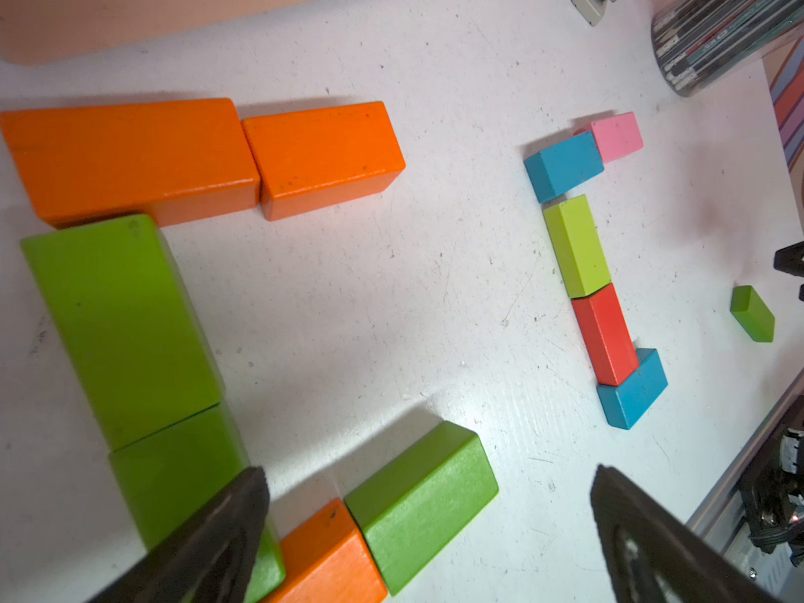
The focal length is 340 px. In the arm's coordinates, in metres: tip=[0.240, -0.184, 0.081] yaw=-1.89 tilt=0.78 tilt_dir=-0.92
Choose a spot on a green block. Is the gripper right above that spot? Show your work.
Green block: at (422, 501)
Spot straight below the gripper: (354, 436)
Gap right in the image ≈ 0.019 m
Gap up in the image ≈ -0.020 m
Image right, in the arm's axes = (cos(yaw), sin(yaw)) = (cos(-1.89), sin(-1.89)) = (-0.314, -0.949)
Image up, in the arm's axes = (-sin(yaw), cos(yaw)) = (0.949, -0.314)
Move = gap right * image right + gap up * image up = 0.019 * (-0.314, -0.949) + (-0.020) * (0.949, -0.314) = (-0.025, -0.012) m
New position = tip + move = (0.240, -0.184) + (-0.025, -0.012) = (0.215, -0.196) m
Distance to move = sqrt((-0.025)^2 + (-0.012)^2) = 0.028 m
Lined up (within 0.02 m)? 0.028 >= 0.02, so no
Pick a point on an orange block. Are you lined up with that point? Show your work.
Orange block: at (328, 559)
Spot straight below the gripper: (354, 436)
Gap right in the image ≈ -0.017 m
Gap up in the image ≈ -0.031 m
Image right, in the arm's axes = (cos(yaw), sin(yaw)) = (cos(-1.89), sin(-1.89)) = (-0.314, -0.949)
Image up, in the arm's axes = (-sin(yaw), cos(yaw)) = (0.949, -0.314)
Move = gap right * image right + gap up * image up = -0.017 * (-0.314, -0.949) + (-0.031) * (0.949, -0.314) = (-0.024, 0.026) m
New position = tip + move = (0.240, -0.184) + (-0.024, 0.026) = (0.216, -0.158) m
Distance to move = sqrt((-0.024)^2 + 0.026^2) = 0.035 m
Lined up (within 0.02 m)? 0.035 >= 0.02, so no
